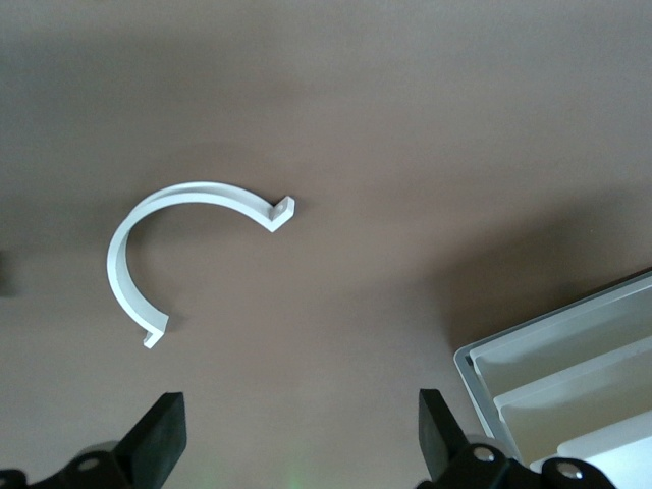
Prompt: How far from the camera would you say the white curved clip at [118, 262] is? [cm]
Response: Somewhere near 33.2 centimetres.

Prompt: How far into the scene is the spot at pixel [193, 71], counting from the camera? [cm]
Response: Depth: 27.8 centimetres.

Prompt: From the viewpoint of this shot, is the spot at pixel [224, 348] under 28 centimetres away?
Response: No.

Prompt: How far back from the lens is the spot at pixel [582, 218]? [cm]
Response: It's about 38.7 centimetres away.

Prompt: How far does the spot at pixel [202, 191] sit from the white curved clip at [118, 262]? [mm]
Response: I get 98 millimetres.

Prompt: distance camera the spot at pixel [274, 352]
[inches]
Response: It's roughly 16.8 inches from the lens.

